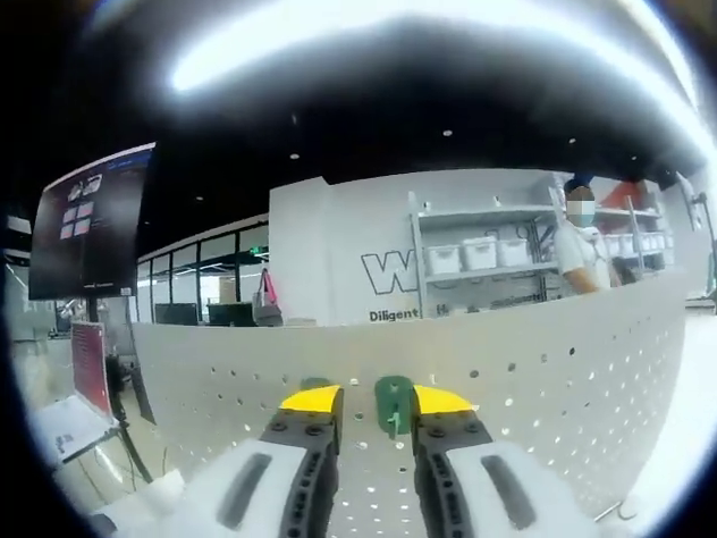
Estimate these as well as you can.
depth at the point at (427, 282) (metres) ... 1.93
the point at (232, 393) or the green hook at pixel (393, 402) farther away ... point at (232, 393)
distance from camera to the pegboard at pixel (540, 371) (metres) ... 0.11
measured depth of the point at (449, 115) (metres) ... 1.86
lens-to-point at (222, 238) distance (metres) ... 3.89
